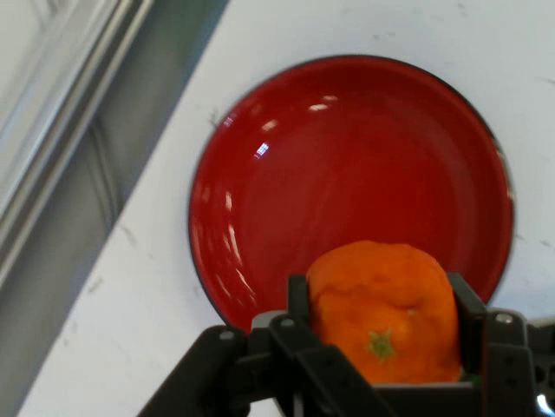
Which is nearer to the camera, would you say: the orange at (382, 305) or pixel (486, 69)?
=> the orange at (382, 305)
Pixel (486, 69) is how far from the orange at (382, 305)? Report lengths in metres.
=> around 0.335 m
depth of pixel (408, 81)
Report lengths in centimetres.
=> around 40.9 cm
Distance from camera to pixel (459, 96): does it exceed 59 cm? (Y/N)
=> N
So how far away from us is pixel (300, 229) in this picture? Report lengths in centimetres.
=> around 43.0 cm
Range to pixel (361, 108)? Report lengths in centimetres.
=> around 43.6 cm
